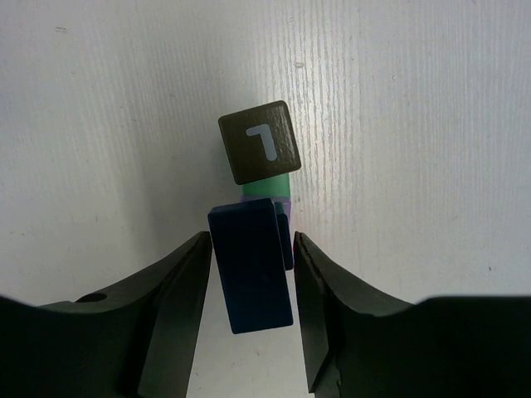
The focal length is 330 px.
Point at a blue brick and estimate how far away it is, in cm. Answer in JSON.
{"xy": [244, 230], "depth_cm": 14.2}
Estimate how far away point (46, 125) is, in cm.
21.6
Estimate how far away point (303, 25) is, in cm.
20.6
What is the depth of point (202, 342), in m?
0.26
